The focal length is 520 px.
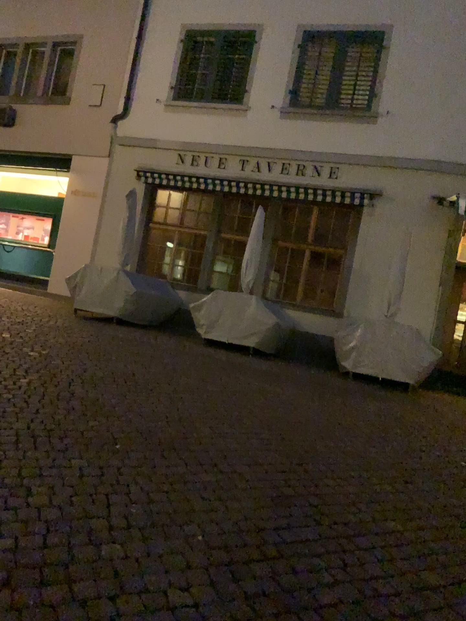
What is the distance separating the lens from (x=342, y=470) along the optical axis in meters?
3.62

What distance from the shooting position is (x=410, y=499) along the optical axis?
331 cm

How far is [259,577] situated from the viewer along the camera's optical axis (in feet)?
7.20

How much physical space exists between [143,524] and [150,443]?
3.44 ft

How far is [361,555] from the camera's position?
8.27ft

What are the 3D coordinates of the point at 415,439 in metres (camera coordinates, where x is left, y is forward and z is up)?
(-1.67, 4.72, -1.24)

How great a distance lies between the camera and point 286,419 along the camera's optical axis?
464cm

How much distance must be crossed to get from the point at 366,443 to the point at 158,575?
2641 mm

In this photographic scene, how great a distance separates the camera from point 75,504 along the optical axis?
250 centimetres

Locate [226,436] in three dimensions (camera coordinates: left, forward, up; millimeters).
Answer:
(49, 3918, -1008)

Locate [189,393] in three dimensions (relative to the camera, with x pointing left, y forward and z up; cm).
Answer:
(41, 493, -85)

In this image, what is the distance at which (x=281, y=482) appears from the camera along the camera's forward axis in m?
3.23

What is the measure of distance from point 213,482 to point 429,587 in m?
1.25

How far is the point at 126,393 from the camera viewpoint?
14.8 ft

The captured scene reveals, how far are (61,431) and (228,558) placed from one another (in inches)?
61.4

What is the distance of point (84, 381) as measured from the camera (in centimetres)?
459
